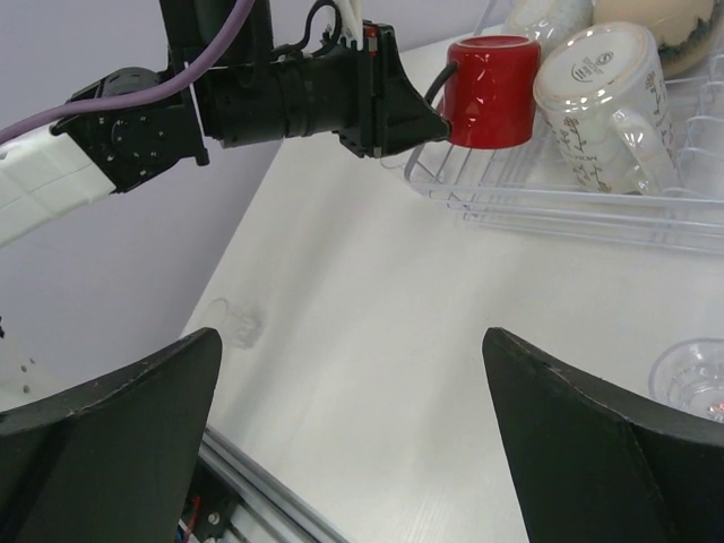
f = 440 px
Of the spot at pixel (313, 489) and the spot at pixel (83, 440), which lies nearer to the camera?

the spot at pixel (83, 440)

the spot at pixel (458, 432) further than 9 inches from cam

yep

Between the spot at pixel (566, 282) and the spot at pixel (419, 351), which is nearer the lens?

the spot at pixel (566, 282)

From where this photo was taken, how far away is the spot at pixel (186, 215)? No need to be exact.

34 inches

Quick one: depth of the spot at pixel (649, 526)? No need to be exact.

3 inches

